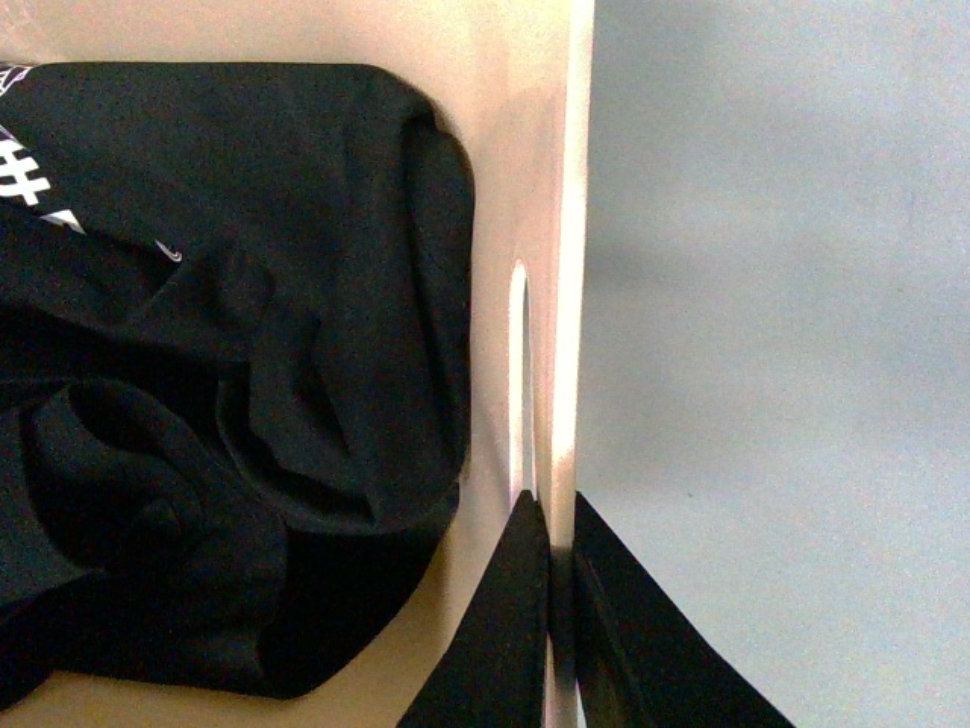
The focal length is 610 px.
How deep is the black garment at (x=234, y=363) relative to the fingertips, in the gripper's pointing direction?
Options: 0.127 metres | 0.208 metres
0.127 metres
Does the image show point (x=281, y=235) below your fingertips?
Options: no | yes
no
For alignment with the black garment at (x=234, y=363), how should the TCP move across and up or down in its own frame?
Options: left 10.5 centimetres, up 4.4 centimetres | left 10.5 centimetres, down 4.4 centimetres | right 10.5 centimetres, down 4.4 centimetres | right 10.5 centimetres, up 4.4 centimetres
left 10.5 centimetres, down 4.4 centimetres
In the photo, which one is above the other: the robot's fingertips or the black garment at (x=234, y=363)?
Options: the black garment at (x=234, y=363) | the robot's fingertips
the black garment at (x=234, y=363)
